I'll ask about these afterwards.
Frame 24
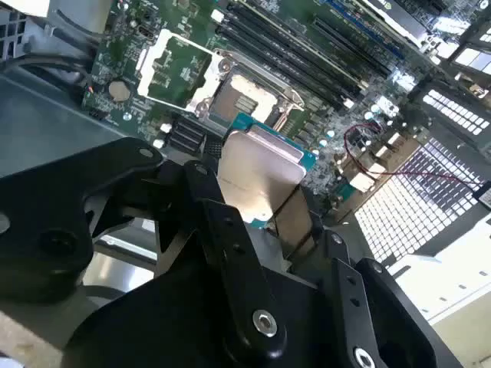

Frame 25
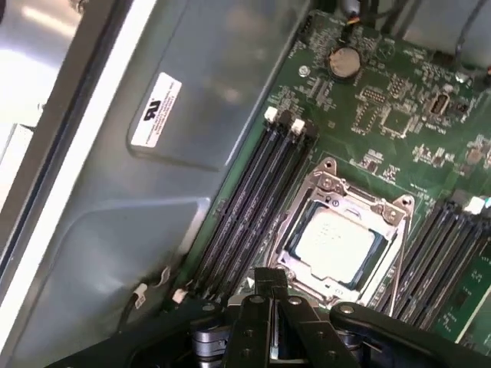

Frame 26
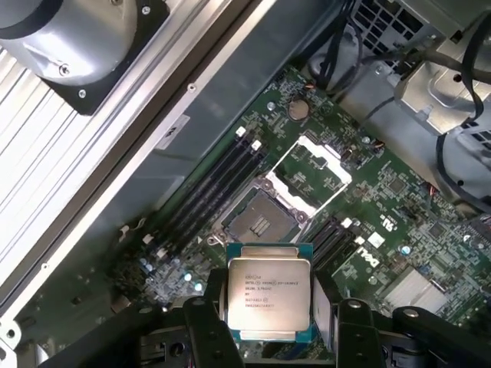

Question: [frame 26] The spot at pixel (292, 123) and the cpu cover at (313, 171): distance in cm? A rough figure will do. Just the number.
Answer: 5

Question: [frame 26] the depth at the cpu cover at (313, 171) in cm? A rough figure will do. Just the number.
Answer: 30

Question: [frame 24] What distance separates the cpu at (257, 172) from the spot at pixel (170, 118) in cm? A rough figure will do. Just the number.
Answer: 19

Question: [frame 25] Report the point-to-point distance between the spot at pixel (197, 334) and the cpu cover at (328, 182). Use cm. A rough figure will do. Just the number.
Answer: 13

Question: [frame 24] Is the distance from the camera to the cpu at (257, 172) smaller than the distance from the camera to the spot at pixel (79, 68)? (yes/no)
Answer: Yes.

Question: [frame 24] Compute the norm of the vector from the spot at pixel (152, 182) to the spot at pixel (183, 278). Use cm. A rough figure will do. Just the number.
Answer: 4

